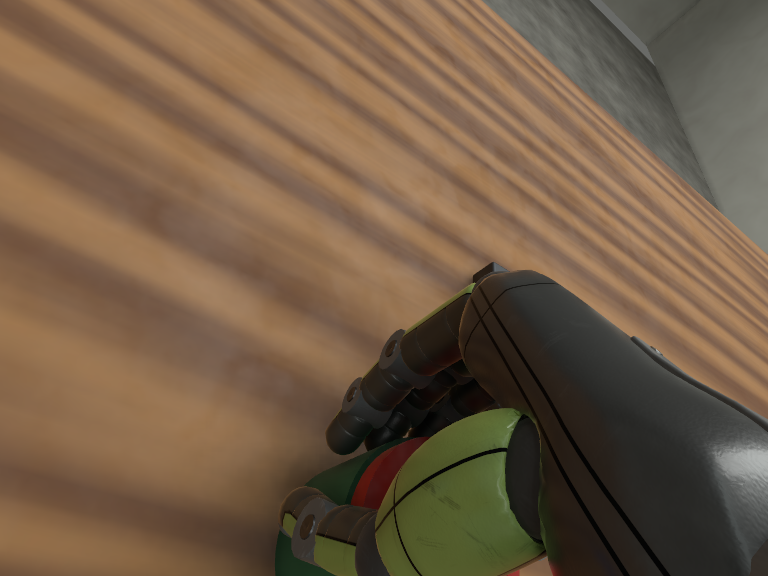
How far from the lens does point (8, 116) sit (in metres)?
0.20

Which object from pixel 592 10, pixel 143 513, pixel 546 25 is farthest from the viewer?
pixel 592 10

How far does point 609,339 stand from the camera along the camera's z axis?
0.10 metres

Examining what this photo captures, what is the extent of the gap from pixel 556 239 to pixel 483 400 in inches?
10.83

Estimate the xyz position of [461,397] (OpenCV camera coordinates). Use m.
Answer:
(0.030, 0.043, 0.199)

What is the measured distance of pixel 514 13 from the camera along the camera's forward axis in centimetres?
370.6

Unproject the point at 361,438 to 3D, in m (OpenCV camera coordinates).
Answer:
(-0.008, 0.055, 0.188)

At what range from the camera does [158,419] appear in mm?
181

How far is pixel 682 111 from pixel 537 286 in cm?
645.9

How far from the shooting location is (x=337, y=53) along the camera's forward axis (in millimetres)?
367

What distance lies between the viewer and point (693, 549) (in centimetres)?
6.3

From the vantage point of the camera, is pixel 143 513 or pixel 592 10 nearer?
pixel 143 513

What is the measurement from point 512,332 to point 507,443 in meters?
0.03

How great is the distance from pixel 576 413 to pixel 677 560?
26mm

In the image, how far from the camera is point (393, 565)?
4.28 inches

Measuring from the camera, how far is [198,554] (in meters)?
0.17

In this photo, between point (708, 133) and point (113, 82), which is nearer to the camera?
point (113, 82)

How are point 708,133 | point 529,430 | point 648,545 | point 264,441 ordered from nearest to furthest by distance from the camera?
1. point 648,545
2. point 529,430
3. point 264,441
4. point 708,133

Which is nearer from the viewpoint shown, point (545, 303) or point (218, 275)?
point (545, 303)

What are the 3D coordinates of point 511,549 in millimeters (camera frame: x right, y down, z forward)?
(23, 47, 93)

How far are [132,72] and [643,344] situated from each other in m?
0.26

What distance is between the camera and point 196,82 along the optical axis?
0.887ft

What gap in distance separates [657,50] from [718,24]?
0.73 metres
